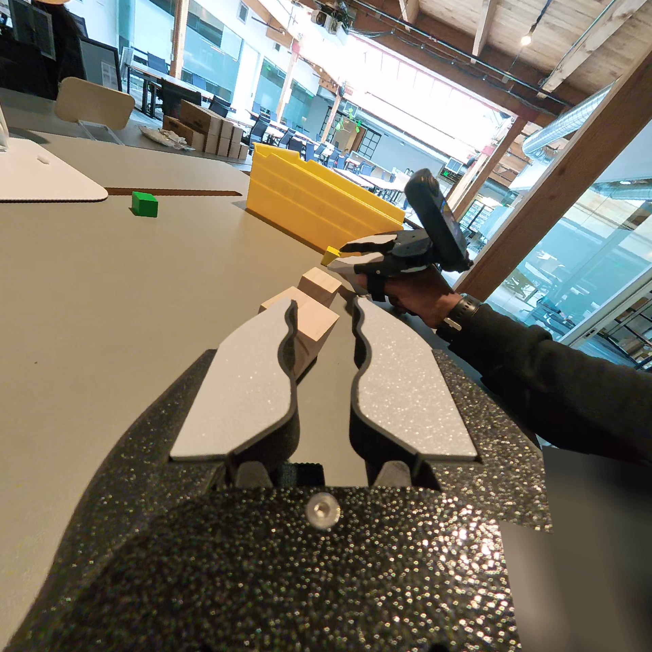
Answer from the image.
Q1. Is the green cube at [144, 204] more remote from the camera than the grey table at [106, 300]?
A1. Yep

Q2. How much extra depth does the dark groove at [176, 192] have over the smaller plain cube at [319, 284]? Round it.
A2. 16 cm

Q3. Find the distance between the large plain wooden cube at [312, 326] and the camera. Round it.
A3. 21 cm

